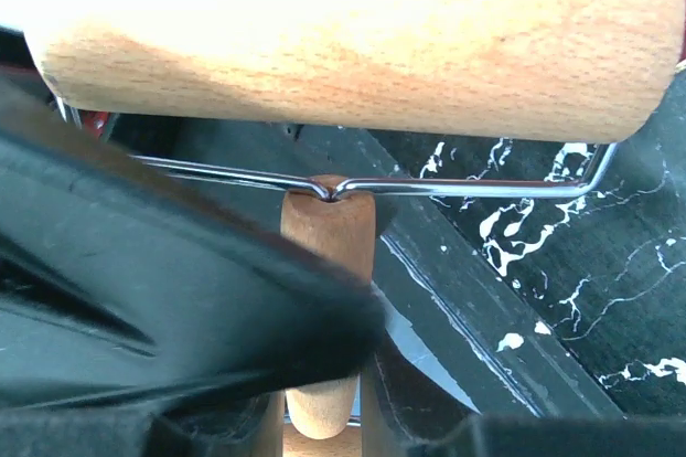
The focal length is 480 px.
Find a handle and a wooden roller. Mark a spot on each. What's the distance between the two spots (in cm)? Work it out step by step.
Handle: pixel (330, 226), depth ≈ 10.4 cm
Wooden roller: pixel (518, 64), depth ≈ 7.6 cm
Offset across the image ≈ 3.9 cm
Depth offset = 10.4 - 7.6 = 2.8 cm
Straight-line distance = √(offset across the image² + depth offset²) = √(3.9² + 2.8²) = 4.8 cm
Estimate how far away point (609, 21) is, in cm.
7.2
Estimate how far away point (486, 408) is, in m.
0.419
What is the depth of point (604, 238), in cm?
28.9
